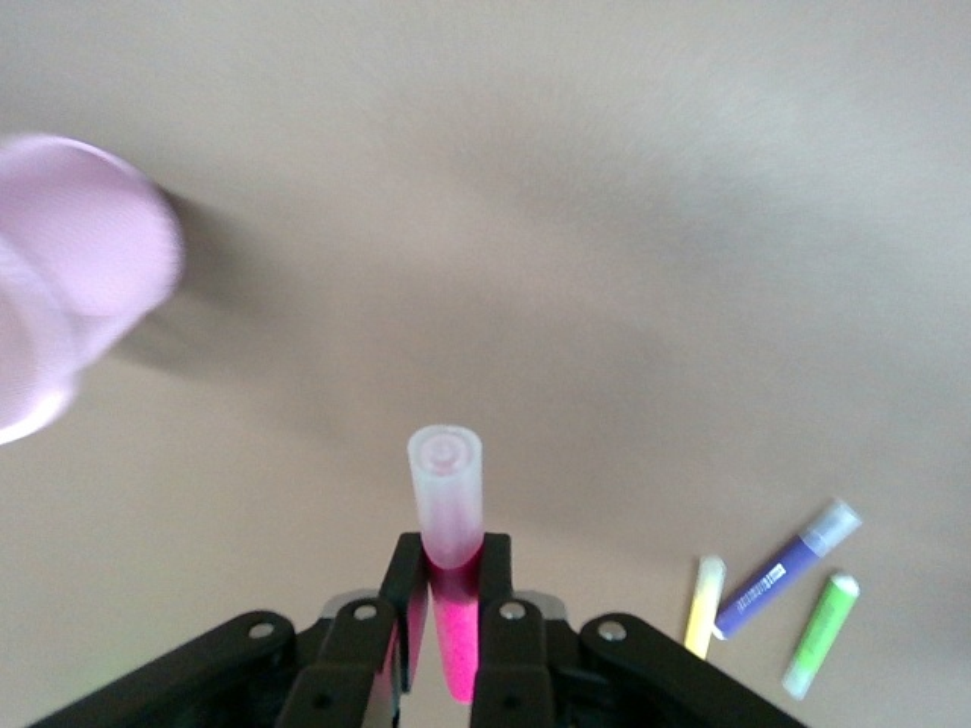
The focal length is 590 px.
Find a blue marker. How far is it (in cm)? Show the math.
Position in the image: (838, 522)
Opposite edges: (713, 631), (850, 510)
Size in pixels = √((850 - 713)² + (631 - 510)²) = 183 px
True size ≈ 12.7 cm
Distance = focal length × true size / size in pixels = 590 × 12.7 / 183 = 40.9 cm
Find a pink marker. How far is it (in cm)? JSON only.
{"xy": [443, 451], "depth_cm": 13.4}
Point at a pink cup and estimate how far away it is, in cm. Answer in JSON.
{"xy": [88, 231], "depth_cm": 25.1}
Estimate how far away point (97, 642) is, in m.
0.396
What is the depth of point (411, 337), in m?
0.293
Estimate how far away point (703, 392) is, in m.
0.320
